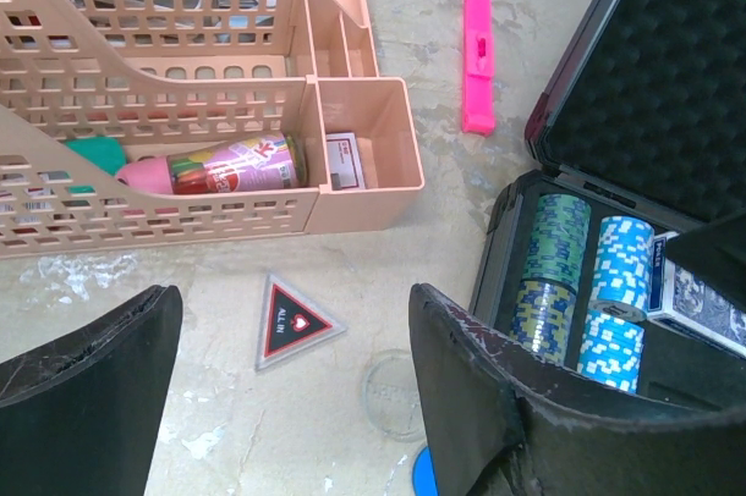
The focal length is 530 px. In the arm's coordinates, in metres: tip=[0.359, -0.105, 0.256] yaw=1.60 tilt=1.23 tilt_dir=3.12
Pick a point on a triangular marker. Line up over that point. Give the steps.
Triangular marker: at (300, 325)
Spot straight below the gripper: (254, 375)
Offset right in the image ~ 0.031 m
Offset up in the image ~ 0.034 m
Image right, in the arm's axes = (cos(yaw), sin(yaw)) = (cos(1.60), sin(1.60)) = (-0.029, 1.000)
Image up, in the arm's axes = (-sin(yaw), cos(yaw)) = (-1.000, -0.029)
Move = offset right * image right + offset up * image up = 0.031 * (-0.029, 1.000) + 0.034 * (-1.000, -0.029) = (-0.035, 0.030) m
Target = tip + move = (0.359, -0.105) + (-0.035, 0.030) = (0.324, -0.075) m
Length of the move = sqrt((-0.035)**2 + 0.030**2) = 0.046 m
Lined up before the move (within 0.02 m)? 0.046 >= 0.02, so no
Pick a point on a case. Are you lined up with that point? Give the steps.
Case: at (678, 124)
Spot straight below the gripper: (254, 375)
Offset right in the image ~ 0.311 m
Offset up in the image ~ 0.182 m
Image right, in the arm's axes = (cos(yaw), sin(yaw)) = (cos(1.60), sin(1.60)) = (-0.029, 1.000)
Image up, in the arm's axes = (-sin(yaw), cos(yaw)) = (-1.000, -0.029)
Move = offset right * image right + offset up * image up = 0.311 * (-0.029, 1.000) + 0.182 * (-1.000, -0.029) = (-0.191, 0.306) m
Target = tip + move = (0.359, -0.105) + (-0.191, 0.306) = (0.168, 0.201) m
Length of the move = sqrt((-0.191)**2 + 0.306**2) = 0.361 m
Lined up (within 0.02 m)? 0.361 >= 0.02, so no
